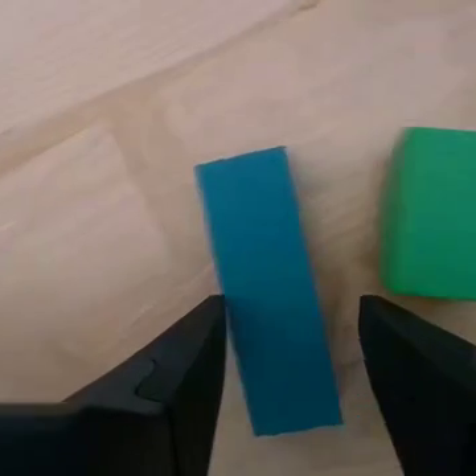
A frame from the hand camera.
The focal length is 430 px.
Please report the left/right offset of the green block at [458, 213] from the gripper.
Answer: Approximately 1.5 inches to the right.
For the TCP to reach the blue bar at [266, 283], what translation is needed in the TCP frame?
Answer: Approximately 0.2 inches to the left, 0.4 inches up and 0.0 inches forward.
